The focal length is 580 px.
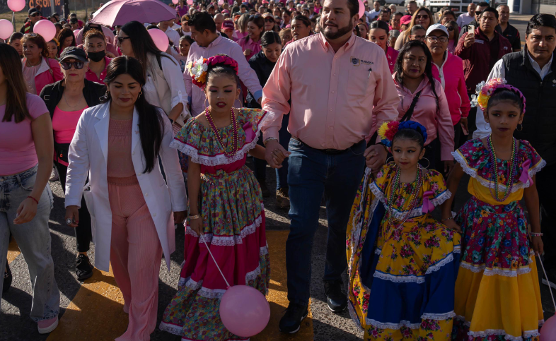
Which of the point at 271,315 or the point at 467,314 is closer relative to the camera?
the point at 467,314

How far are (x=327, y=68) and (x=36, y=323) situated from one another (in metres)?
2.76

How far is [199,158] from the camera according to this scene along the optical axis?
12.6 feet

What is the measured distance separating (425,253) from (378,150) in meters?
0.71

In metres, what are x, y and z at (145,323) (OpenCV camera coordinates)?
(-0.83, 0.96, 3.74)

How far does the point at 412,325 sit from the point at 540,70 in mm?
2261

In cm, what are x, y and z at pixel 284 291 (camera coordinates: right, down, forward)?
(6, 97, 472)

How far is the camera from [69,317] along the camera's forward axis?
14.5 ft

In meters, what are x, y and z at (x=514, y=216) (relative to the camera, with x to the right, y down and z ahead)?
(1.46, 0.28, 3.53)

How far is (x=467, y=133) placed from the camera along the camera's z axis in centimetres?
615

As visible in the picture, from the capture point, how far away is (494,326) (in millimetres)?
3452

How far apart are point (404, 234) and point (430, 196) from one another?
290 millimetres

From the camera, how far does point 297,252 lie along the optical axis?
4.01 meters

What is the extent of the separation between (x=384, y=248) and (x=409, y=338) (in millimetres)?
580

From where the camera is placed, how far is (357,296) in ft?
13.1

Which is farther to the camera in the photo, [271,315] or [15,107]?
[271,315]

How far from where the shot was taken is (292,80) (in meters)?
4.01

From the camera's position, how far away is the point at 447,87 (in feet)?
18.2

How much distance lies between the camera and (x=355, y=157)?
3.99 metres

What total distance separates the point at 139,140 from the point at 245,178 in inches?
30.0
